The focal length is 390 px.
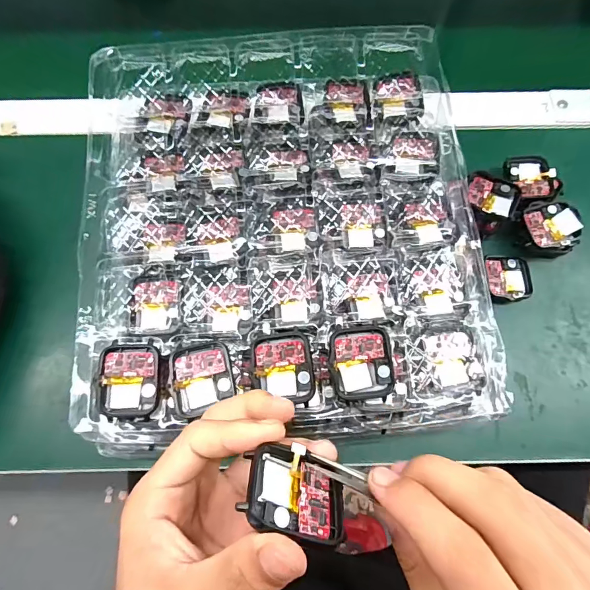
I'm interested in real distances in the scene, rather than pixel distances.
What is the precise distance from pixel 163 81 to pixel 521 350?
1.159 ft

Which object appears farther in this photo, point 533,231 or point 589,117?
point 589,117

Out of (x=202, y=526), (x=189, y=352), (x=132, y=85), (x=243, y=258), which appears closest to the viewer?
(x=202, y=526)

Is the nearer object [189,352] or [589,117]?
[189,352]

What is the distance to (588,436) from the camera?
29.9 centimetres

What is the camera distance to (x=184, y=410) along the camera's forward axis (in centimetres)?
23.7

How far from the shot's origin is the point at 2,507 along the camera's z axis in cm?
94.0

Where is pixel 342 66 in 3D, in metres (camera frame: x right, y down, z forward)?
(0.038, -0.181, 0.310)

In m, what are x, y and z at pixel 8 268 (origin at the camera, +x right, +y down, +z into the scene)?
(-0.232, -0.022, 0.317)

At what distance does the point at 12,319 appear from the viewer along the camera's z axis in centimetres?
32.1

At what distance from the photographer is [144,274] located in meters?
0.271

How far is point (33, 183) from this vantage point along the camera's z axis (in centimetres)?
38.6

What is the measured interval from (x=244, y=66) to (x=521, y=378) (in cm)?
32.7

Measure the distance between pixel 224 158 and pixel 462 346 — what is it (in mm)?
215

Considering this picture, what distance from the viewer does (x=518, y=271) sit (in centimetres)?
32.8

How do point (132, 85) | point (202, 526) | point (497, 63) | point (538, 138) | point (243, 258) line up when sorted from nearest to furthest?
point (202, 526) < point (243, 258) < point (132, 85) < point (538, 138) < point (497, 63)

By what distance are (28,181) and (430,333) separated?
15.72 inches

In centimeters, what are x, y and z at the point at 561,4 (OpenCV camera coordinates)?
(77.2, -83.8, 113.0)

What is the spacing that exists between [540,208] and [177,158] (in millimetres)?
294

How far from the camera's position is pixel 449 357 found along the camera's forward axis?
25.1cm

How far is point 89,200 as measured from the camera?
10.76 inches

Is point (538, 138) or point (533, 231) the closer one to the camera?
point (533, 231)

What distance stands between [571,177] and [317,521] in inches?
14.65
